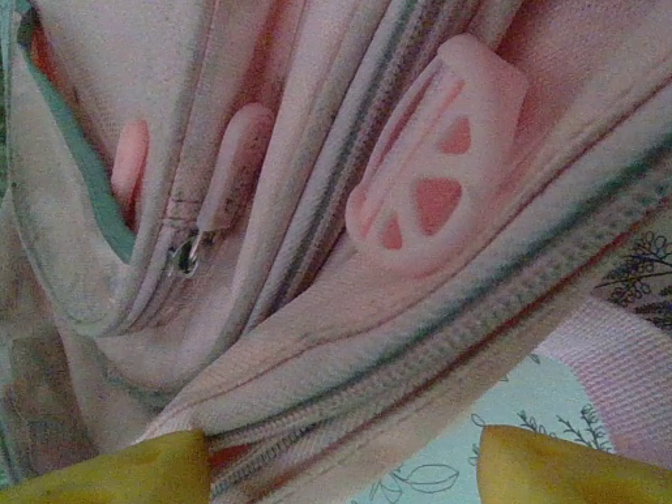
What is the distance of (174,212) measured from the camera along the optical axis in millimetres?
120

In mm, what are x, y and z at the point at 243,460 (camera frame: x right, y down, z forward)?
(-18, 39, 96)

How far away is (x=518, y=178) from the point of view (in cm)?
7.2

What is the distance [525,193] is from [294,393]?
49 mm

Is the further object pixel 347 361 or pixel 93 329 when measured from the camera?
pixel 93 329

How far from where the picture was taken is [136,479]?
0.233 feet

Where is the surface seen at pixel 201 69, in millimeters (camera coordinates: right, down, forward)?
(-28, -38, 108)

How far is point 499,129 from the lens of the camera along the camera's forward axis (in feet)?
0.24

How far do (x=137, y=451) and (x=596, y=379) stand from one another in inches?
3.41

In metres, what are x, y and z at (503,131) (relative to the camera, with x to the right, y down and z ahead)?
(0.024, -0.017, 0.074)

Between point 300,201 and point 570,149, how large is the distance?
5.0 cm

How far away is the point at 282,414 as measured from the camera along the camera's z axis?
8.9 centimetres

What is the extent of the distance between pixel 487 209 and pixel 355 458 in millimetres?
50

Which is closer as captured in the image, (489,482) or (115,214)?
(489,482)

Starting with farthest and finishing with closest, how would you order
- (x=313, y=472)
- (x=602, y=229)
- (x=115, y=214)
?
1. (x=115, y=214)
2. (x=313, y=472)
3. (x=602, y=229)

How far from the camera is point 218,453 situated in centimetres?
9.7

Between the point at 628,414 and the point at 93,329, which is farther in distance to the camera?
the point at 93,329

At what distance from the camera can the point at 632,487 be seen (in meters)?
0.07

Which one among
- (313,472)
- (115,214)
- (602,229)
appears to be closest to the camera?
(602,229)

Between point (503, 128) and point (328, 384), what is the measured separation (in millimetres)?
48

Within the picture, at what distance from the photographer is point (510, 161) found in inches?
2.91

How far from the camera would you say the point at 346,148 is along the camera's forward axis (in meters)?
0.09
